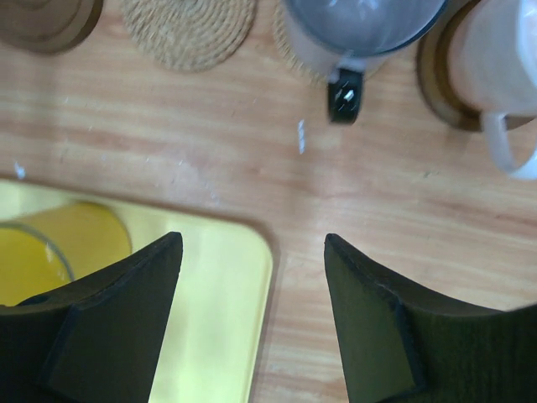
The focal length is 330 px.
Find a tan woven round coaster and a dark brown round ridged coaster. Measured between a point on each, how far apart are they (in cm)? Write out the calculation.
Tan woven round coaster: pixel (189, 35), depth: about 25.6 cm
Dark brown round ridged coaster: pixel (459, 115), depth: about 24.8 cm
Difference across the image: about 21.9 cm
Depth difference = 25.6 - 24.8 = 0.8 cm
Straight-line distance = sqrt(difference across the image^2 + depth difference^2) = sqrt(21.9^2 + 0.8^2) = 21.9 cm
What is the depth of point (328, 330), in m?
0.298
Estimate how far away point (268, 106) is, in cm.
26.6
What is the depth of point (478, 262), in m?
0.278
